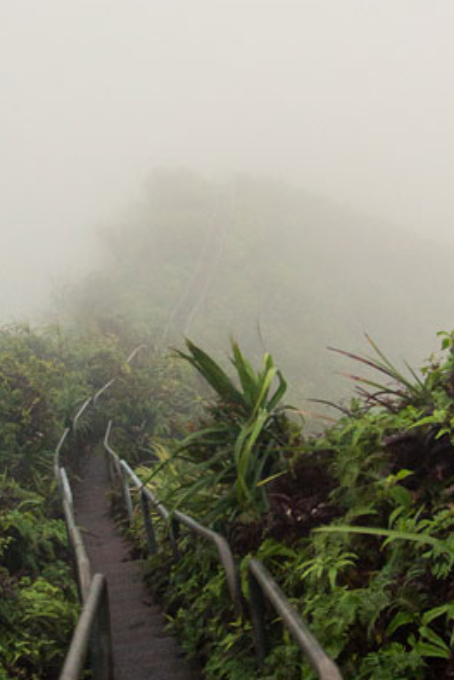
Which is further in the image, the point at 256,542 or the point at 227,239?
the point at 227,239

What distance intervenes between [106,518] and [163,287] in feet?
69.5

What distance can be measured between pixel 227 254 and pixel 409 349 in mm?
11026

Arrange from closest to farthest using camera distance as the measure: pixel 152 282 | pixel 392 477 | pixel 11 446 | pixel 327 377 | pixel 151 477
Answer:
pixel 392 477
pixel 151 477
pixel 11 446
pixel 327 377
pixel 152 282

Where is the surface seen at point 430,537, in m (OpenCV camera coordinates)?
(0.72, 0.70, 2.92)

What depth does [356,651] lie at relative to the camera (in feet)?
10.2

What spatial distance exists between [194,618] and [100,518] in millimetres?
6438

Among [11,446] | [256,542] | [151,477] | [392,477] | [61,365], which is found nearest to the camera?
[392,477]

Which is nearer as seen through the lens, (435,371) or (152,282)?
(435,371)

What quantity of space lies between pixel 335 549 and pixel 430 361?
3.49ft

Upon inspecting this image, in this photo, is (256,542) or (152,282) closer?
(256,542)

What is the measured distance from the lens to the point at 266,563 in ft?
14.3

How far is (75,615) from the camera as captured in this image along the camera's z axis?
17.1 feet

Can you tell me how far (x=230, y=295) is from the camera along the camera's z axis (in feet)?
107

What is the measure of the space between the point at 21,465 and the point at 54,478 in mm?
497

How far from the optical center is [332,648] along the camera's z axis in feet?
10.1

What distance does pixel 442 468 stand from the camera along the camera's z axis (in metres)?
3.50

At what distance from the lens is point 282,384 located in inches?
197

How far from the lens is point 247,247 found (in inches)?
1527

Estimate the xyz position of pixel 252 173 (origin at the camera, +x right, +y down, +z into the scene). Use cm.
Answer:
(188, -1165, 5875)

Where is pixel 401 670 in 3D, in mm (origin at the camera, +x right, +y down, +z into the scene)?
(590, 1115, 2787)

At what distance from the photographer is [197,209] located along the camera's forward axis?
4494 centimetres

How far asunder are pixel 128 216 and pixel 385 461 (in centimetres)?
4396
